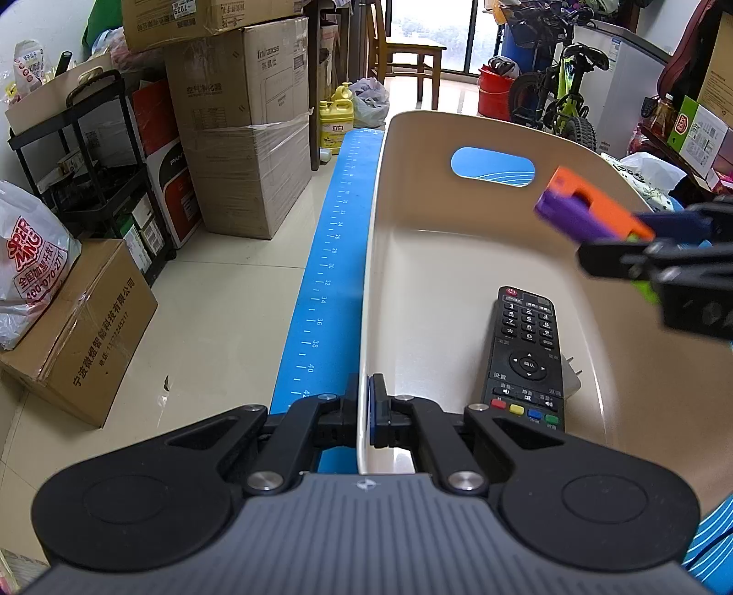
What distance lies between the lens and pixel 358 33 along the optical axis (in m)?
1.530

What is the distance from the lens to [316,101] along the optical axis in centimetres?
106.2

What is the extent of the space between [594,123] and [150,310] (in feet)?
5.816

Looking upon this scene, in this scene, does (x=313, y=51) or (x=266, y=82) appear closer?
(x=266, y=82)

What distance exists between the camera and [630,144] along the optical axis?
992 mm

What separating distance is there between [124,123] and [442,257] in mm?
830

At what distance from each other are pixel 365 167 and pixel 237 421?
0.384 metres

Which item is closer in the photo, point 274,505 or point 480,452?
point 274,505

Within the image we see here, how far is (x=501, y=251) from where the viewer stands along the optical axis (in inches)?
12.16

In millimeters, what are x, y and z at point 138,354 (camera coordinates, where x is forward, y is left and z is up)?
(716, 577, -139)

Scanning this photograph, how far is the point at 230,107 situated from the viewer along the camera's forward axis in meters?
0.678

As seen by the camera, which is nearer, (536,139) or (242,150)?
(536,139)

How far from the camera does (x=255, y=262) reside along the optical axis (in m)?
0.946

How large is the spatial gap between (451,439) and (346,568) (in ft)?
0.134

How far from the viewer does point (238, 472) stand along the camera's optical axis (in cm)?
6.6

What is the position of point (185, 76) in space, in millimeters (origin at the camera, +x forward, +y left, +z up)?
(611, 441, 542)

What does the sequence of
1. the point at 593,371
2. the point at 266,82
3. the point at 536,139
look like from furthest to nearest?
1. the point at 266,82
2. the point at 536,139
3. the point at 593,371

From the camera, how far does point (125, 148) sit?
657mm

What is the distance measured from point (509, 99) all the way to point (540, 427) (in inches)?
70.61

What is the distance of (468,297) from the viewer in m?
0.268

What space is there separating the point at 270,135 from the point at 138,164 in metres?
0.366

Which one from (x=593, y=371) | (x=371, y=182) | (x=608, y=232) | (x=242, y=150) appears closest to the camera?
(x=608, y=232)

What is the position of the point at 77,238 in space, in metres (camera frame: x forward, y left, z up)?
(0.645, 0.758, 0.160)
